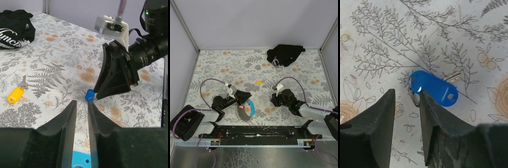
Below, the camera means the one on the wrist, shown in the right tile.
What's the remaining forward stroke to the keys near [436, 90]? 0.4in in the pointing direction.
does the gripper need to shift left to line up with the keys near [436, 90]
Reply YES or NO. NO.
